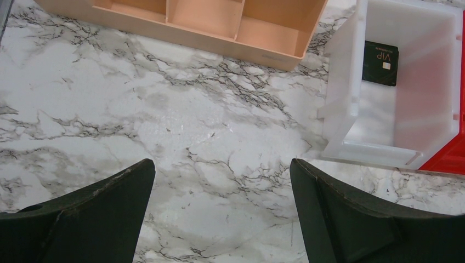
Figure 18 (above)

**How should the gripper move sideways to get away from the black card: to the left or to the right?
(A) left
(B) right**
(A) left

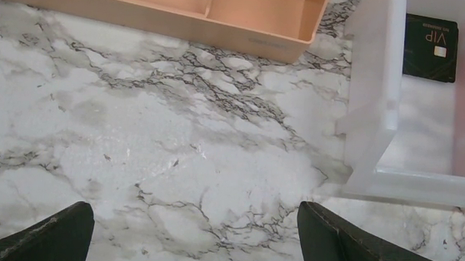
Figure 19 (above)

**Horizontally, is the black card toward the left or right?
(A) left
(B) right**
(B) right

